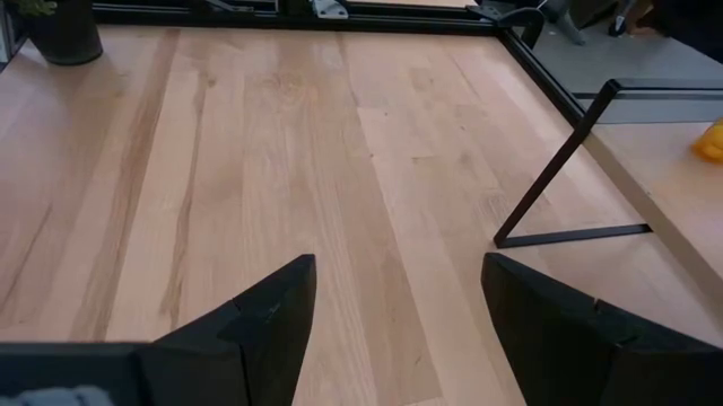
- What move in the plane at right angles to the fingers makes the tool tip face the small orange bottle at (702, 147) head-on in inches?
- Translate 9 in to the right and 0 in up.
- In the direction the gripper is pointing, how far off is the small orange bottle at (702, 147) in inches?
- Roughly 6 in ahead of the tips.
